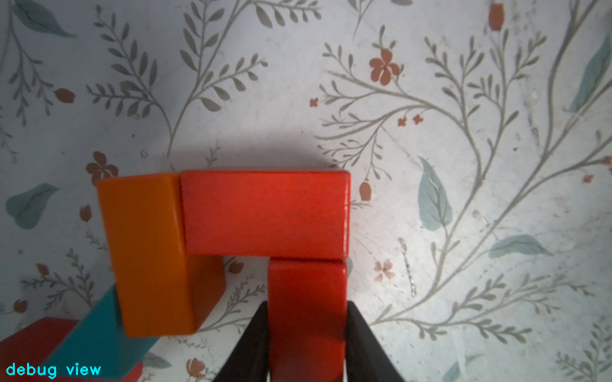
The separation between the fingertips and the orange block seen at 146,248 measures 0.069 m.
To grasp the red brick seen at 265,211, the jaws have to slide left.
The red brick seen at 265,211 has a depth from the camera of 0.074 m.
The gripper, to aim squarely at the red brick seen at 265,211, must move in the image up.
